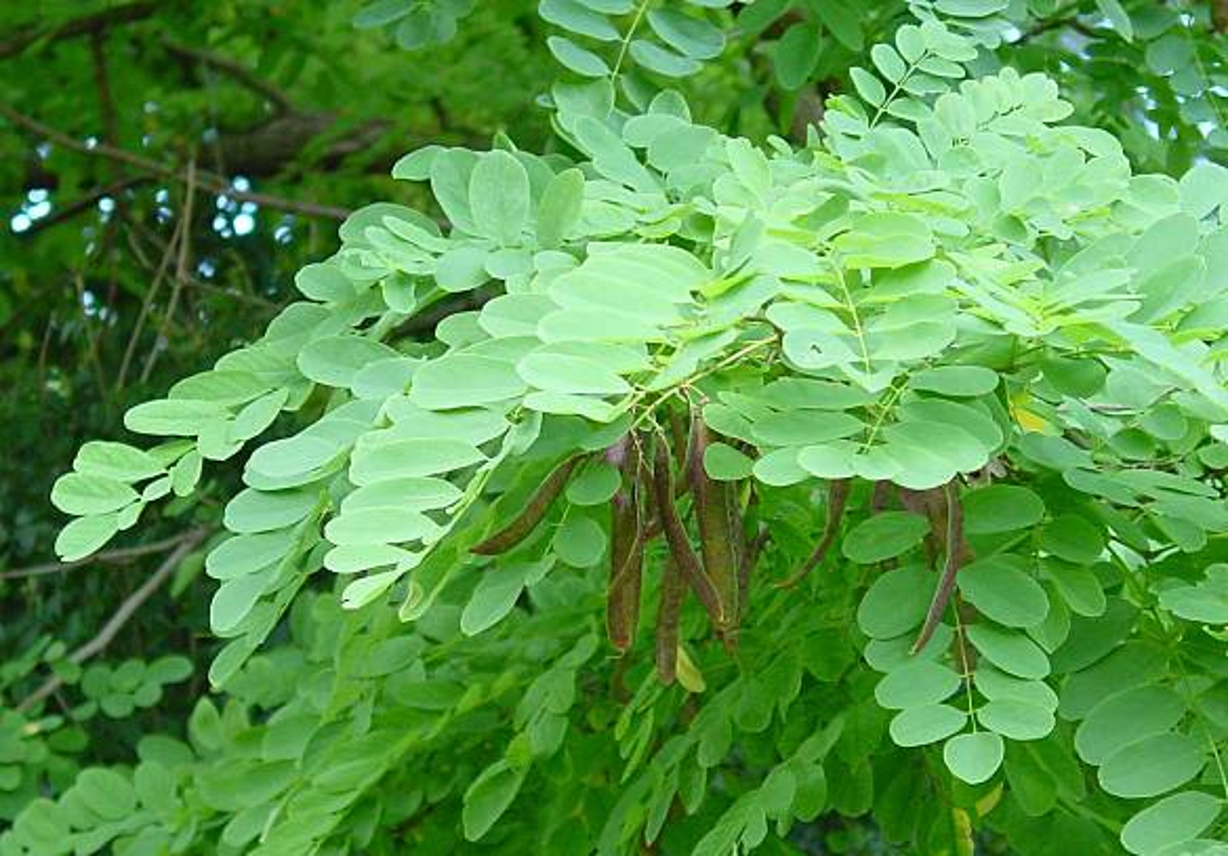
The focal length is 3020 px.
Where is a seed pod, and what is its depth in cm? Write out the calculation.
Pixel: (713, 526)
Edges: (694, 413), (730, 629)
Size in the image = sqrt((730 - 694)**2 + (629 - 413)**2) = 219 px
Real size ~ 8.5 cm
Depth = focal length * real size / size in the image = 3020 * 8.5 / 219 = 117.2 cm
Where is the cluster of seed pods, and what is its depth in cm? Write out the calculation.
Pixel: (715, 535)
Edges: (472, 547), (968, 552)
Size in the image = sqrt((968 - 472)**2 + (552 - 547)**2) = 496 px
Real size ~ 19.1 cm
Depth = focal length * real size / size in the image = 3020 * 19.1 / 496 = 116.3 cm
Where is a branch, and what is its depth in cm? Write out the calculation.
Pixel: (118, 617)
Edges: (26, 709), (205, 531)
Size in the image = sqrt((205 - 26)**2 + (709 - 531)**2) = 252 px
Real size ~ 17.7 cm
Depth = focal length * real size / size in the image = 3020 * 17.7 / 252 = 212.1 cm
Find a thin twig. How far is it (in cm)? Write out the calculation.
Pixel: (177, 270)
Edges: (148, 379), (194, 156)
Size in the image = sqrt((194 - 148)**2 + (379 - 156)**2) = 228 px
Real size ~ 17.1 cm
Depth = focal length * real size / size in the image = 3020 * 17.1 / 228 = 226.5 cm
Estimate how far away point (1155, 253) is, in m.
1.14
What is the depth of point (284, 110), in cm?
251.9
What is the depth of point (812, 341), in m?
1.06
